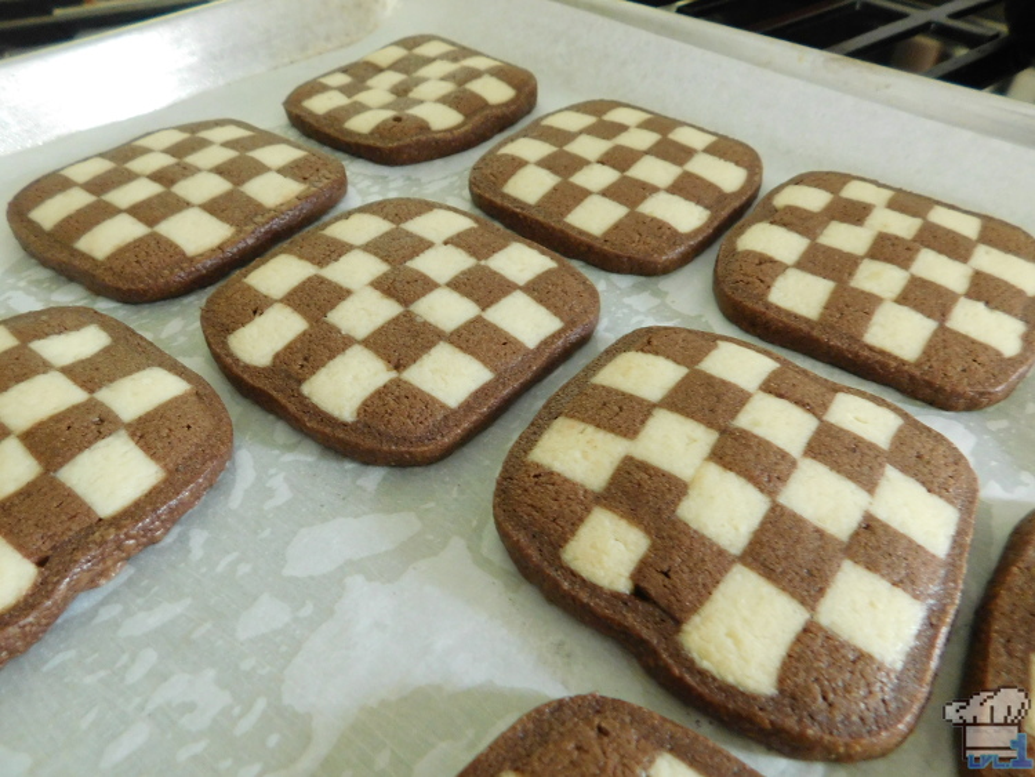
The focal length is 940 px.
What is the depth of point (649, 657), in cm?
11.1
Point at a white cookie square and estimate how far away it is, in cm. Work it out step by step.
Pixel: (744, 631)
Endpoints: (721, 679), (769, 583)
Apparent size = √((769 - 721)² + (679 - 583)²) = 107 px
True size ≈ 1.2 cm
Distance = focal length · true size / apparent size = 940 · 1.2 / 107 = 10.5 cm
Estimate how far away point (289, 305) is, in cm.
14.6
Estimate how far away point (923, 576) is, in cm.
11.3
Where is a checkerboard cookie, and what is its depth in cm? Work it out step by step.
Pixel: (747, 534)
Endpoints: (540, 414), (937, 650)
Apparent size = √((937 - 540)² + (650 - 414)²) = 462 px
True size ≈ 5.7 cm
Distance = focal length · true size / apparent size = 940 · 5.7 / 462 = 11.6 cm
